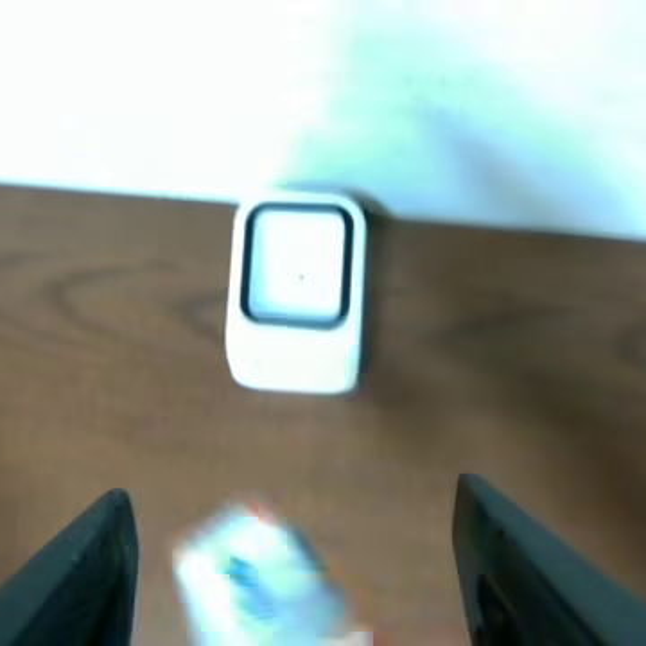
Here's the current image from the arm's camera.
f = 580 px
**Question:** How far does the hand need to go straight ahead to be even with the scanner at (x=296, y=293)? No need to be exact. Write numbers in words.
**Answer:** Twenty-eight centimetres

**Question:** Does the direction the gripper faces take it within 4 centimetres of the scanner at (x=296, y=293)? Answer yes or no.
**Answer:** No

